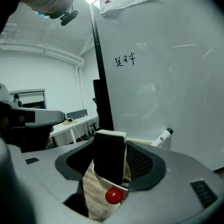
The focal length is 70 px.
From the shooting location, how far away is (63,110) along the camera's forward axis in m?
1.750

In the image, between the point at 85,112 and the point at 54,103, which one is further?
the point at 85,112

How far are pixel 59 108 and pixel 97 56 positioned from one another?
7.039ft

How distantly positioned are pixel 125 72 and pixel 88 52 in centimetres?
307.6

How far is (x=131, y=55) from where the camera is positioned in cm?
11.4

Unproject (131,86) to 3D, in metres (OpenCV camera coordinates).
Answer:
(0.042, -0.053, 0.132)

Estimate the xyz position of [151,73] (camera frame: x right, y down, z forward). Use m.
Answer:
(0.076, -0.073, 0.106)

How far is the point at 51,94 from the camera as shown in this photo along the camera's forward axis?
56.80 inches

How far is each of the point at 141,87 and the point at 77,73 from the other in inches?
112.66

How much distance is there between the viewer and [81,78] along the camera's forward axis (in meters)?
2.242

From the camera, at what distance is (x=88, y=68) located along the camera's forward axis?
212.5 centimetres

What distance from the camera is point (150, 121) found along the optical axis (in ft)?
0.417

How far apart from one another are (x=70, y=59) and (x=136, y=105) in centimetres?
284.6

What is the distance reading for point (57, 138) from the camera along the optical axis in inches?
57.17

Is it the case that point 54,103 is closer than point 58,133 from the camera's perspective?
No

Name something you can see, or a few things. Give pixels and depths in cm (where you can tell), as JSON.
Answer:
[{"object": "whiteboard", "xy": [179, 79]}, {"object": "marker", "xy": [162, 138], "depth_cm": 10.6}, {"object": "red ball", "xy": [114, 196]}, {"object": "eraser", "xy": [109, 152], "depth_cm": 9.2}]

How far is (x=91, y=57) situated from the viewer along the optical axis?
1.997 metres

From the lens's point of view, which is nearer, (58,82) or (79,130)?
(58,82)
